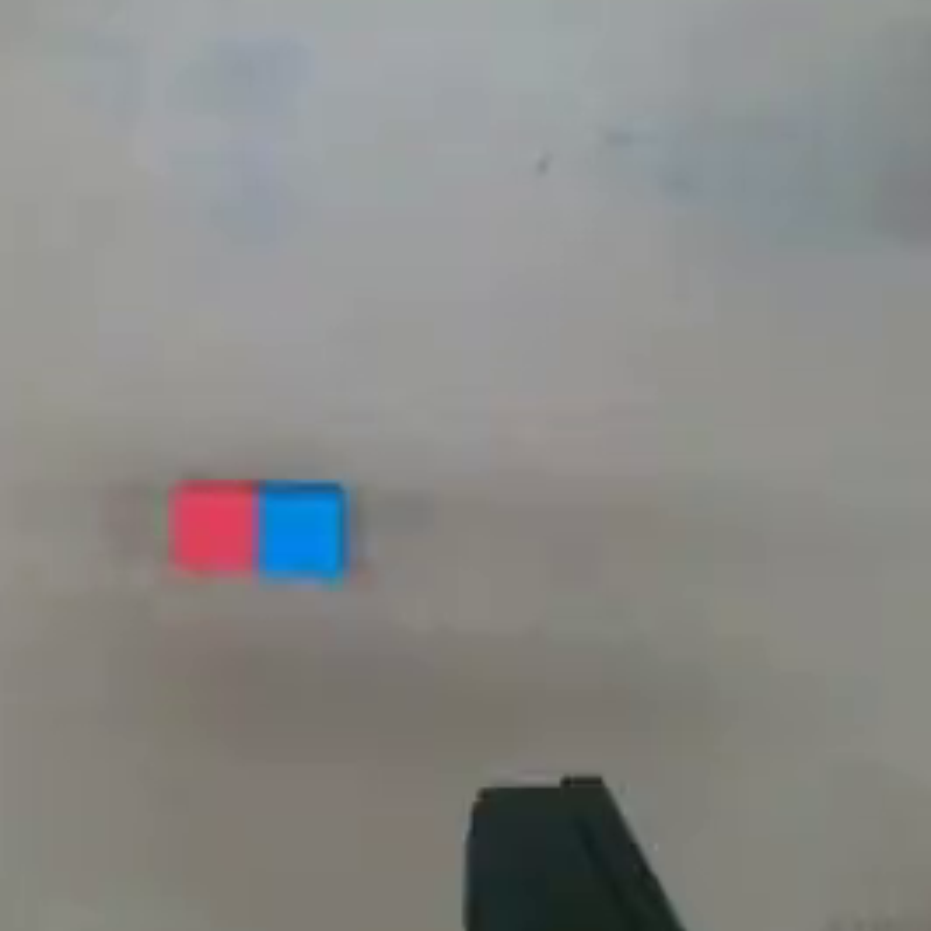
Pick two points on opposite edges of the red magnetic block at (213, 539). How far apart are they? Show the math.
True size ≈ 3.7 cm
Edge pixels: (213, 484), (213, 572)
Size in pixels = 572 - 484 = 88 px
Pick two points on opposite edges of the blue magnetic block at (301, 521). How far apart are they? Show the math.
True size ≈ 4.0 cm
Edge pixels: (301, 484), (301, 579)
Size in pixels = 579 - 484 = 95 px
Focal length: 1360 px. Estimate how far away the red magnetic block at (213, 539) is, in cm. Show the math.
Distance from the camera = focal length · true size / size in pixels = 1360 · 3.7 / 88 = 57.2 cm
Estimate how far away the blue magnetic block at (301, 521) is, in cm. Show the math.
Distance from the camera = focal length · true size / size in pixels = 1360 · 4.0 / 95 = 57.3 cm
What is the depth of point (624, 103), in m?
0.575
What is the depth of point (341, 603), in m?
0.607
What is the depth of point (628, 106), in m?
0.575
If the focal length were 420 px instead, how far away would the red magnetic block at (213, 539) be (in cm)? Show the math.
Distance from the camera = focal length · true size / size in pixels = 420 · 3.7 / 88 = 17.7 cm
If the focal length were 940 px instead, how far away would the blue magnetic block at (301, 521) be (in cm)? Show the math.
Distance from the camera = focal length · true size / size in pixels = 940 · 4.0 / 95 = 39.6 cm
